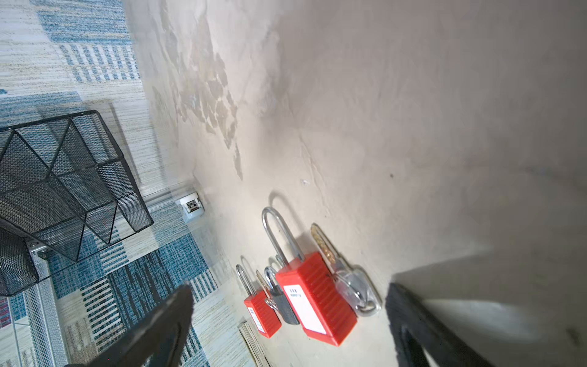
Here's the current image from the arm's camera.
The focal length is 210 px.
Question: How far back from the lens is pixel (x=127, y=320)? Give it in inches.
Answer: 22.9 in

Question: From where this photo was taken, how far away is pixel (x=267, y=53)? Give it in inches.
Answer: 4.1 in

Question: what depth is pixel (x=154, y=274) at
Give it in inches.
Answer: 25.7 in

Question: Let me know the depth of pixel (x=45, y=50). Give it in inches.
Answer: 12.9 in

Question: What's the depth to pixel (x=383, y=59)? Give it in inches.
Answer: 2.6 in

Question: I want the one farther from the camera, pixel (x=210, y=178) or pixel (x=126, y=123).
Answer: pixel (x=126, y=123)

